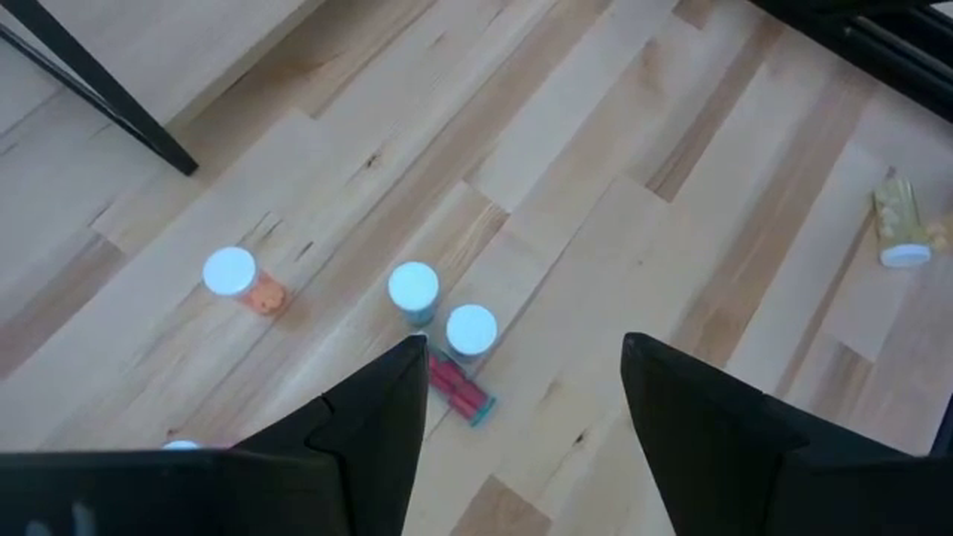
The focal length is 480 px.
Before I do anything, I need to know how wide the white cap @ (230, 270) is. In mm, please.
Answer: 27 mm.
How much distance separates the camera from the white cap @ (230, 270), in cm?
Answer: 25.0 cm.
